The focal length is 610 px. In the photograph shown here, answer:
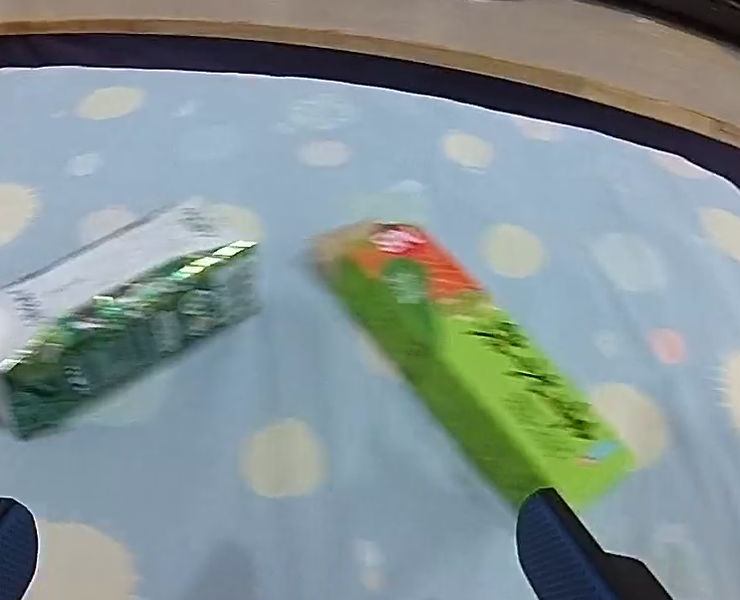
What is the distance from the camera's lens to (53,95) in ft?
1.365

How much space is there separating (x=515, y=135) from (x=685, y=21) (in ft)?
1.129

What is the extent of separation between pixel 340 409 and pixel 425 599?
85 mm

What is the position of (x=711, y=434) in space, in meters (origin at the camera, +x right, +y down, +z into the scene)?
(0.162, 0.060, 0.250)

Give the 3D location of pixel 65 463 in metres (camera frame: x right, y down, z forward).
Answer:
(-0.119, 0.065, 0.214)

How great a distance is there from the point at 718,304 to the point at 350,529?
0.240 meters

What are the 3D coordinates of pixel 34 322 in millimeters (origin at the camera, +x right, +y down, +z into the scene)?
(-124, 8, 203)

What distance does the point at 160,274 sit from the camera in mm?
227

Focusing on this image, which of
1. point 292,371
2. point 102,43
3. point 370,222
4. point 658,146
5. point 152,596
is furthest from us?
point 102,43

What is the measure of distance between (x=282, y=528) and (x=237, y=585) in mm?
27

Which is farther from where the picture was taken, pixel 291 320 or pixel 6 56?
pixel 6 56

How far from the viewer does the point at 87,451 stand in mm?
219

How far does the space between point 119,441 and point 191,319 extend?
0.058 metres

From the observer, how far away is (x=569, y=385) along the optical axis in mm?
228

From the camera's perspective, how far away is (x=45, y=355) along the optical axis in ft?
0.653

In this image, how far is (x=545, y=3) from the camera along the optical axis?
0.528m

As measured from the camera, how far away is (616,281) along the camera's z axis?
308 millimetres

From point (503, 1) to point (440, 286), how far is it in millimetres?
389

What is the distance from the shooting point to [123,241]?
237 millimetres

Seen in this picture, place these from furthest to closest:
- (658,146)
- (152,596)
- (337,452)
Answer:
(658,146), (337,452), (152,596)

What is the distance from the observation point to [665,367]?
0.273 metres

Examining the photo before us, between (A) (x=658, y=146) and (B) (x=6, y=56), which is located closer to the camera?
(A) (x=658, y=146)

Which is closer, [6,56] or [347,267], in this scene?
[347,267]
